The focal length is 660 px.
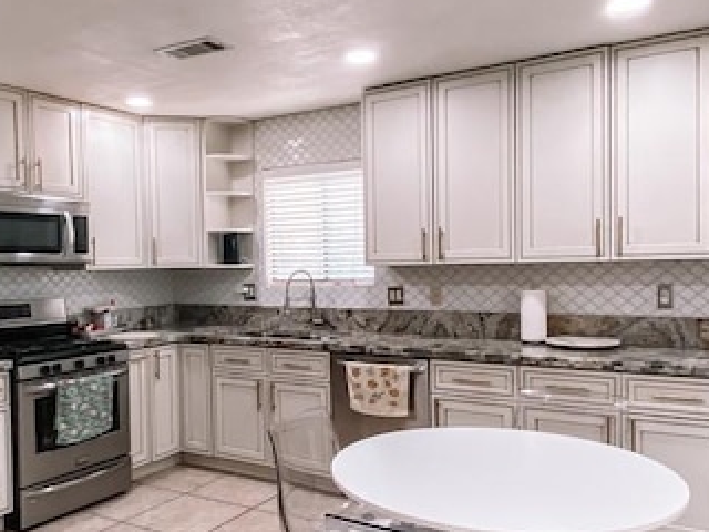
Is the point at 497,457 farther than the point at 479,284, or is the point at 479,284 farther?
the point at 479,284

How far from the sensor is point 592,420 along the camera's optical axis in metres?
3.35

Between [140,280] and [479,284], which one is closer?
[479,284]

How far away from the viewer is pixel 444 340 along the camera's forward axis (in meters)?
4.22

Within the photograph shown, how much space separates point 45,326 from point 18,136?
1230 mm

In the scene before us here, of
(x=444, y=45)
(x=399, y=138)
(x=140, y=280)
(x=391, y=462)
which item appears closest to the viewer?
(x=391, y=462)

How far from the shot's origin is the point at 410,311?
14.8 ft

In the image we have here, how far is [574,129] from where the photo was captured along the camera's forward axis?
373 centimetres

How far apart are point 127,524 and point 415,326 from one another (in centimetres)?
218

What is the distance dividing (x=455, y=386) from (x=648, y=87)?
183 centimetres

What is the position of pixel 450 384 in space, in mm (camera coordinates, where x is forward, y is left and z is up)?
(3667, -512, -657)

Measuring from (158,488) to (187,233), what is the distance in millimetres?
1846

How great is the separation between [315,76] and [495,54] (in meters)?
1.03

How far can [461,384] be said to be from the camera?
3637 mm

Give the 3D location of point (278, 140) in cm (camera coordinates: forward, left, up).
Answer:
(507, 61, 95)

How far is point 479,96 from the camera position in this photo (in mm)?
3961

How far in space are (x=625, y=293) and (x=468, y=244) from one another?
35.8 inches

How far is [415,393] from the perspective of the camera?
12.3 feet

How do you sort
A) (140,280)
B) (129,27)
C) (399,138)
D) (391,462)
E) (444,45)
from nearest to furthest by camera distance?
(391,462) < (129,27) < (444,45) < (399,138) < (140,280)

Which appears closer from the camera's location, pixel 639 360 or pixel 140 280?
pixel 639 360

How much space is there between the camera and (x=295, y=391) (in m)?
4.20

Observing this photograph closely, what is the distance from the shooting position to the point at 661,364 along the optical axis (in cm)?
321

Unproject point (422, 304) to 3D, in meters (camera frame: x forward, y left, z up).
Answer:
(4.49, -0.43, -0.27)
